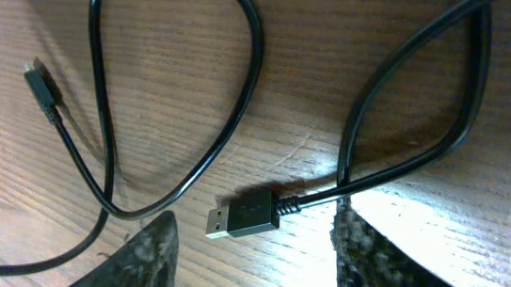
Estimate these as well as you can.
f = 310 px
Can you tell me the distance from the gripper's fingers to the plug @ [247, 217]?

3 cm

